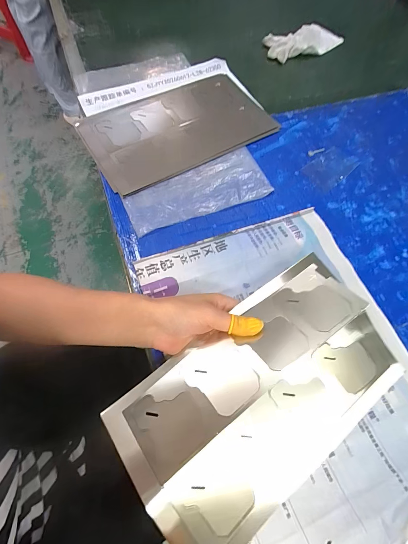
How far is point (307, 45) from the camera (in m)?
0.58
